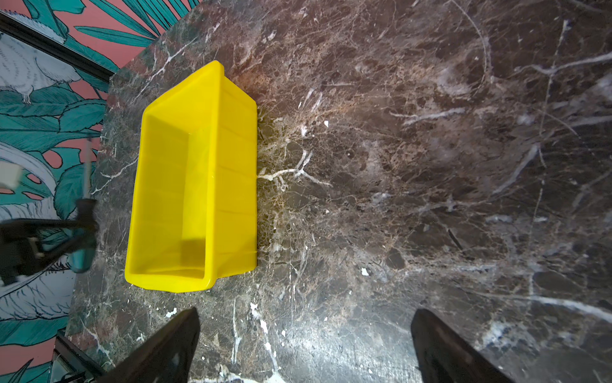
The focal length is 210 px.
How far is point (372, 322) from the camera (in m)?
0.20
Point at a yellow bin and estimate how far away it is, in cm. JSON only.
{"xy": [192, 244], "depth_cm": 33.2}
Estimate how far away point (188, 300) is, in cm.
32.9
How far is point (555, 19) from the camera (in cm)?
16.2
